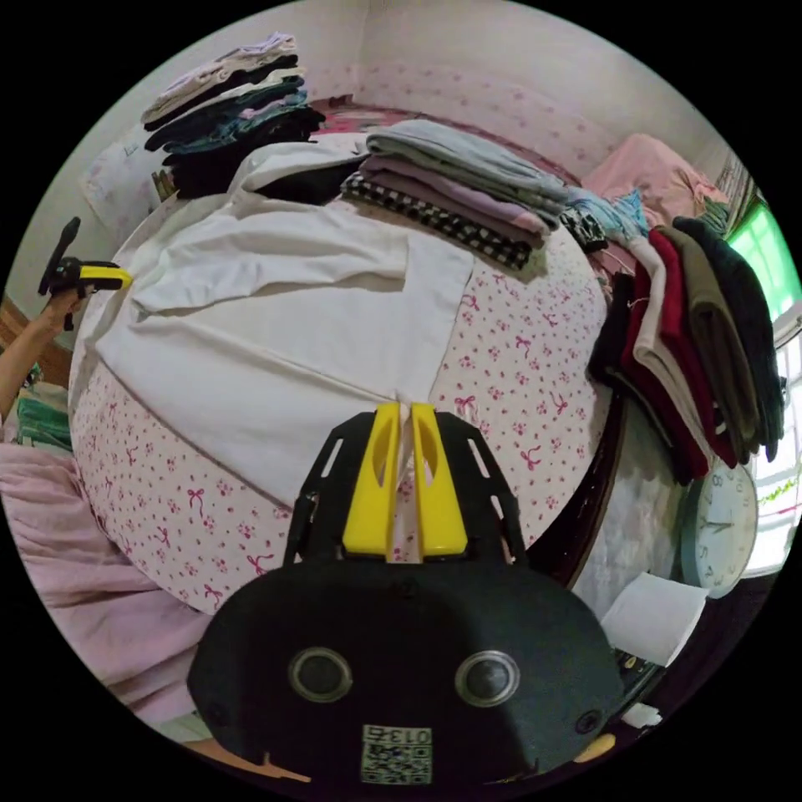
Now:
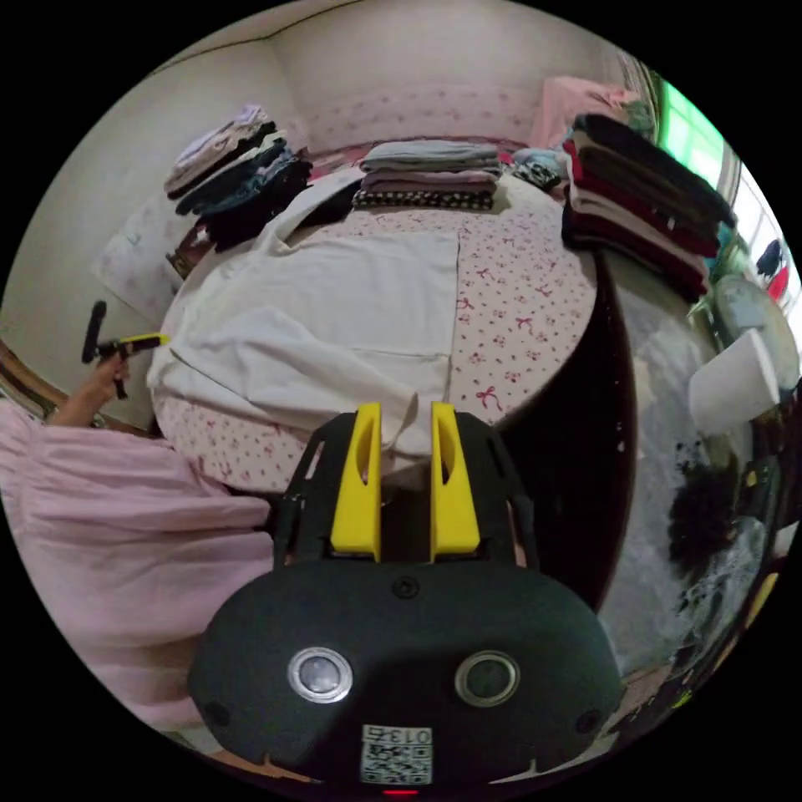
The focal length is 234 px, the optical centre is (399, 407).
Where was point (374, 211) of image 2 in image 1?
[365, 210]
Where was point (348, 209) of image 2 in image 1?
[332, 194]
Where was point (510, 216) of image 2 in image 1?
[539, 292]
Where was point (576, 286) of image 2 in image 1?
[573, 451]
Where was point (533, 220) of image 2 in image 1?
[566, 309]
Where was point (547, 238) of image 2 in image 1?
[572, 351]
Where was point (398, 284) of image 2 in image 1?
[334, 385]
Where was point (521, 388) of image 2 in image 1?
hidden
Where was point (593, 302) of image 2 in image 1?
[580, 480]
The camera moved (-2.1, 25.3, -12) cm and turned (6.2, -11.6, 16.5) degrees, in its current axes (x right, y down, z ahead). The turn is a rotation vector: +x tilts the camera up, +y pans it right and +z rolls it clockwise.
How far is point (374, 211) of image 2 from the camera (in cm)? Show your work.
Match in image 1: (365, 210)
Lens distortion: too large to triangulate
Estimated depth ≈ 56.4 cm
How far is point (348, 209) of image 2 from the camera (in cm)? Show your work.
Match in image 1: (332, 194)
Lens distortion: too large to triangulate
Estimated depth ≈ 57.4 cm
